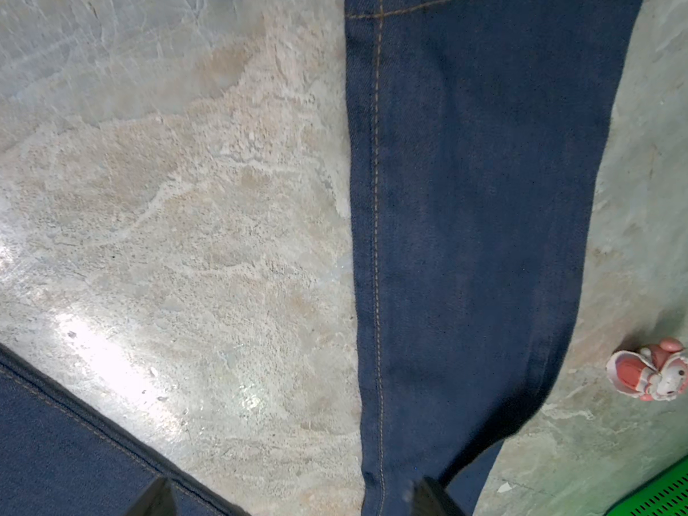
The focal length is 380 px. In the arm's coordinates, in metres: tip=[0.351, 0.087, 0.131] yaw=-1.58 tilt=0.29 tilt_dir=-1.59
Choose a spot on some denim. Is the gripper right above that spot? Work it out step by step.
Denim: pixel (489, 38)
Going straight down, the gripper lands at: (218, 269)
Error right in the image ≈ 0.140 m
Error up in the image ≈ 0.100 m
Image right, in the arm's axes = (cos(yaw), sin(yaw)) = (cos(-1.58), sin(-1.58)) = (-0.009, -1.000)
Image up, in the arm's axes = (-sin(yaw), cos(yaw)) = (1.000, -0.009)
Move = error right × image right + error up × image up = 0.140 × (-0.009, -1.000) + 0.100 × (1.000, -0.009) = (0.099, -0.141) m
New position = tip + move = (0.351, 0.087) + (0.099, -0.141) = (0.450, -0.054) m
Distance to move = √(0.099² + (-0.141)²) = 0.172 m
Lined up (within 0.02 m)? 0.172 ≥ 0.02, so no
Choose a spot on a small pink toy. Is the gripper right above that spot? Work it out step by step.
Small pink toy: pixel (652, 375)
Going straight down, the gripper lands at: (218, 269)
Error right in the image ≈ 0.350 m
Error up in the image ≈ -0.129 m
Image right, in the arm's axes = (cos(yaw), sin(yaw)) = (cos(-1.58), sin(-1.58)) = (-0.009, -1.000)
Image up, in the arm's axes = (-sin(yaw), cos(yaw)) = (1.000, -0.009)
Move = error right × image right + error up × image up = 0.350 × (-0.009, -1.000) + (-0.129) × (1.000, -0.009) = (-0.132, -0.349) m
New position = tip + move = (0.351, 0.087) + (-0.132, -0.349) = (0.219, -0.262) m
Distance to move = √((-0.132)² + (-0.349)²) = 0.373 m
Lined up (within 0.02 m)? 0.373 ≥ 0.02, so no
